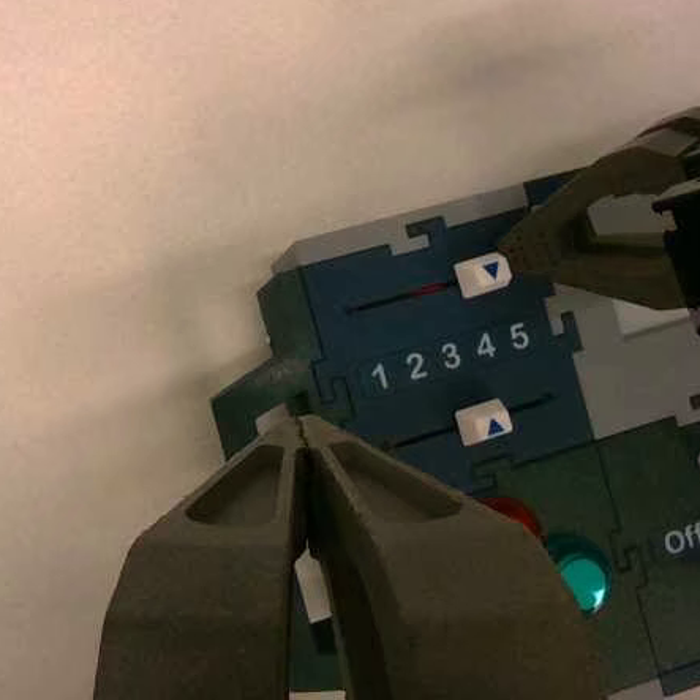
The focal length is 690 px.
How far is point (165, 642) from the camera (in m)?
0.070
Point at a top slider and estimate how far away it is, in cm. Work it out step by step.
Pixel: (484, 274)
Edge pixels: (457, 283), (510, 267)
Size in the image = sqrt((510 - 457)^2 + (283 - 267)^2) = 55 px
Real size: about 2.1 cm
Depth = focal length * real size / size in the image = 690 * 2.1 / 55 = 26.3 cm
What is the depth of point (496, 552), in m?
0.078
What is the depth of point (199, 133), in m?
0.356
